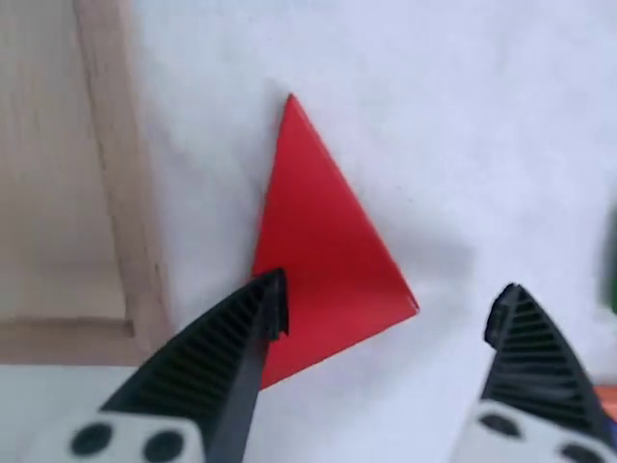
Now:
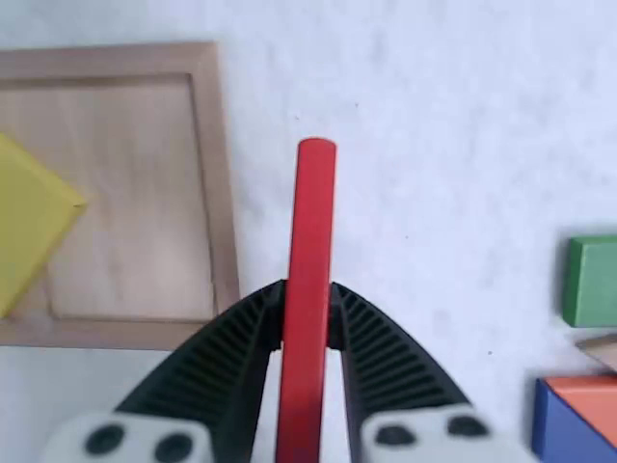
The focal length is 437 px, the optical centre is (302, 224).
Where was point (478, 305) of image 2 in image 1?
hidden
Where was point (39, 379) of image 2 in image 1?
out of view
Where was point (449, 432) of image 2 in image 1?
on the gripper
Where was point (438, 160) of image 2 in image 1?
[461, 113]
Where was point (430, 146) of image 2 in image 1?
[450, 91]
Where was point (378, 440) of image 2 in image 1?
on the gripper
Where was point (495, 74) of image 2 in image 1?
out of view
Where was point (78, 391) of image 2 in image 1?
out of view
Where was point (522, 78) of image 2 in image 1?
out of view
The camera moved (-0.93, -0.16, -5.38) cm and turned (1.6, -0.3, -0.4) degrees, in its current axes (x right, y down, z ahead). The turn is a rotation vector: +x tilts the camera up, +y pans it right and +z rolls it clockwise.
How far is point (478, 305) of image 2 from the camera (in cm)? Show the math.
In image 1: hidden, so can't triangulate
Estimated depth: about 19.3 cm
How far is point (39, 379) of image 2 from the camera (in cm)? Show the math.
In image 1: out of view, so can't triangulate
Estimated depth: about 21.9 cm
